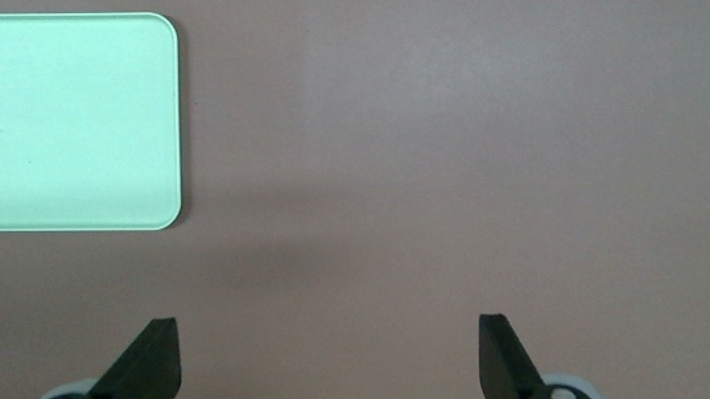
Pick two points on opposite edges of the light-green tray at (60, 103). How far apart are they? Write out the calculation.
Physical span: about 26.7 cm
Opposite edges: (59, 15), (59, 229)
Span in pixels = 229 - 15 = 214 px
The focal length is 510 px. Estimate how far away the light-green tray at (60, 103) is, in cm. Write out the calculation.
Distance = focal length * physical span / span in pixels = 510 * 26.7 / 214 = 63.6 cm
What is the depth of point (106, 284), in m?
0.65
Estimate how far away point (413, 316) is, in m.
0.65
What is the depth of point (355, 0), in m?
0.63
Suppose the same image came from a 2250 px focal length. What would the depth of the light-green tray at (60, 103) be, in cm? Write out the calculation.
Distance = focal length * physical span / span in pixels = 2250 * 26.7 / 214 = 280.7 cm
